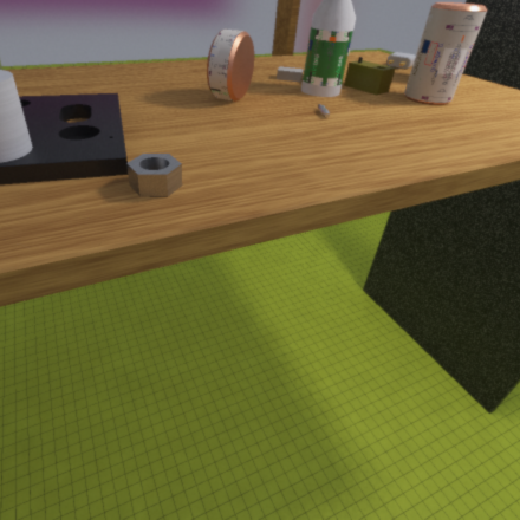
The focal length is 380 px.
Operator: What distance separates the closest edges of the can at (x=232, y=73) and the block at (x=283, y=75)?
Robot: 102 millimeters
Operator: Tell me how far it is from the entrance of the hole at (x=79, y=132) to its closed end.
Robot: 10 millimeters
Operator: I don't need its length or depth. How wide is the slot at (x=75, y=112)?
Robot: 33 millimeters
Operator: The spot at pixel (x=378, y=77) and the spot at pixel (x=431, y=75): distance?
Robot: 71 millimeters
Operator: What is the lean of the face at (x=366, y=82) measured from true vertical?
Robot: 0°
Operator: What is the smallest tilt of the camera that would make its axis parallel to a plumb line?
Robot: 51°
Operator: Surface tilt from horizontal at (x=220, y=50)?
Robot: 54°
